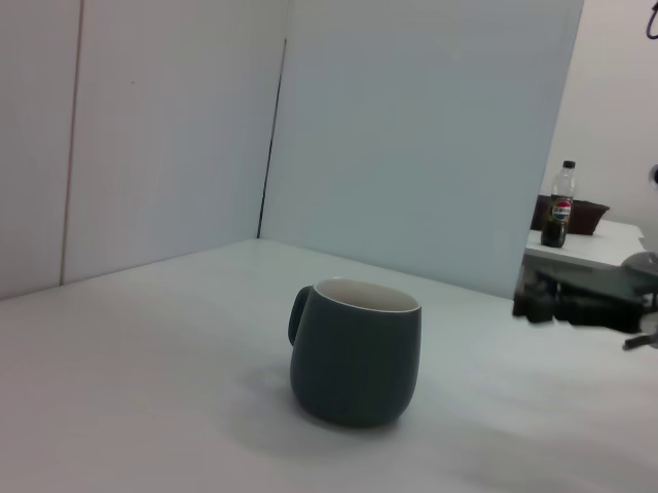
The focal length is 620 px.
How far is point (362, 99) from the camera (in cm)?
90.2
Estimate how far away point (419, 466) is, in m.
0.401
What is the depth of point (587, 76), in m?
2.214
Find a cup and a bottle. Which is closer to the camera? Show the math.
Cup: at (357, 351), depth ~ 42.6 cm
Bottle: at (556, 218), depth ~ 167.8 cm
Comparison: 42.6 < 167.8
Answer: cup
